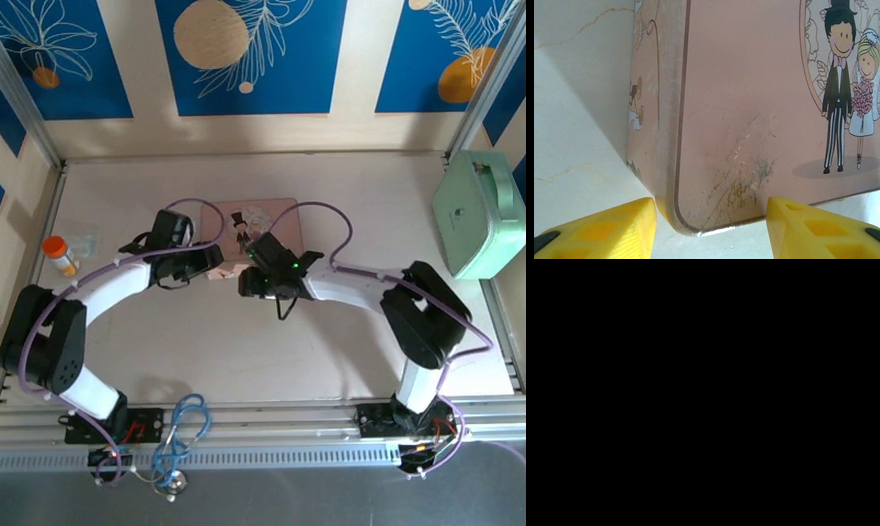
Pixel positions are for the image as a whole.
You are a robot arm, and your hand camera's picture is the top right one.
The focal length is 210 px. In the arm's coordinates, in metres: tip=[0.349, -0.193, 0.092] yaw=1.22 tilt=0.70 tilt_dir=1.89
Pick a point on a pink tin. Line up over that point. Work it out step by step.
Pink tin: pixel (750, 108)
Where the gripper would land: (710, 208)
Error right in the image ≈ 0.014 m
Error up in the image ≈ 0.043 m
Image right, in the arm's axes = (cos(yaw), sin(yaw)) = (cos(1.22), sin(1.22)) = (0.344, 0.939)
Image up, in the arm's axes = (-sin(yaw), cos(yaw)) = (-0.939, 0.344)
Move = error right × image right + error up × image up = 0.014 × (0.344, 0.939) + 0.043 × (-0.939, 0.344) = (-0.036, 0.028) m
Target = tip + move = (0.349, -0.193) + (-0.036, 0.028) = (0.313, -0.165) m
Distance to move = √((-0.036)² + 0.028²) = 0.046 m
Lined up before moving (within 0.02 m)? 0.046 ≥ 0.02, so no
